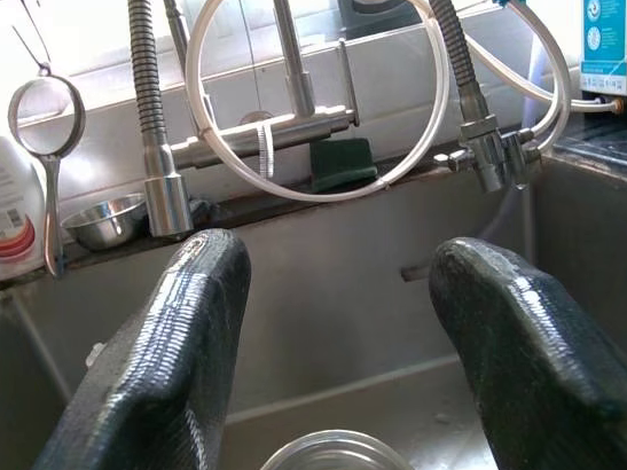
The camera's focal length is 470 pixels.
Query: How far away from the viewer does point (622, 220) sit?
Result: 34.1 centimetres
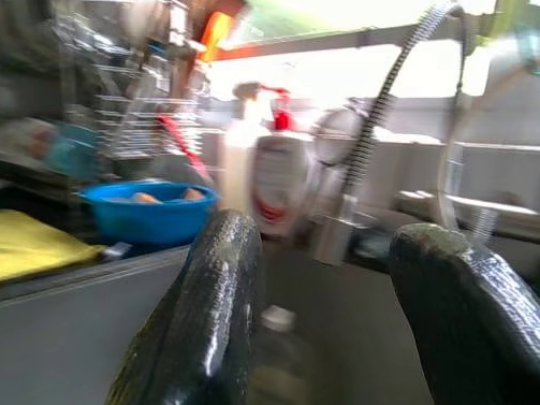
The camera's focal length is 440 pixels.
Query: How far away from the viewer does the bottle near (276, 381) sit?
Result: 49.7 centimetres
